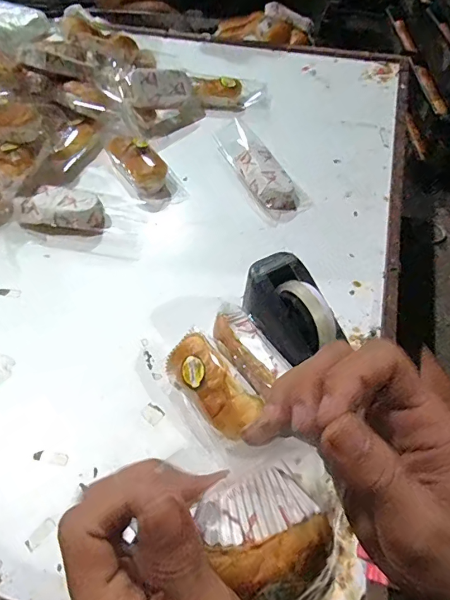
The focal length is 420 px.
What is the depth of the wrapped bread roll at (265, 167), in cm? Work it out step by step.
Edge pixels: (223, 125), (292, 219)
Actual size: about 20.8 cm
Size in the image = sqrt((292 - 223)^2 + (219 - 125)^2) = 117 px
Distance = focal length * actual size / size in the image = 420 * 20.8 / 117 = 74.7 cm
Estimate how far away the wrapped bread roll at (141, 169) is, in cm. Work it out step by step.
Edge pixels: (113, 135), (168, 205)
Actual size: about 15.6 cm
Size in the image = sqrt((168 - 113)^2 + (205 - 135)^2) = 89 px
Distance = focal length * actual size / size in the image = 420 * 15.6 / 89 = 73.6 cm
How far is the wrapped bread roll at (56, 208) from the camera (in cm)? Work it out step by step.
Edge pixels: (13, 214), (108, 216)
Actual size: about 15.1 cm
Size in the image = sqrt((108 - 13)^2 + (216 - 214)^2) = 95 px
Distance = focal length * actual size / size in the image = 420 * 15.1 / 95 = 66.8 cm
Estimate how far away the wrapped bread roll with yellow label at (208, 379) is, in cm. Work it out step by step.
Edge pixels: (176, 345), (249, 425)
Actual size: about 12.7 cm
Size in the image = sqrt((249 - 176)^2 + (425 - 345)^2) = 108 px
Distance = focal length * actual size / size in the image = 420 * 12.7 / 108 = 49.4 cm
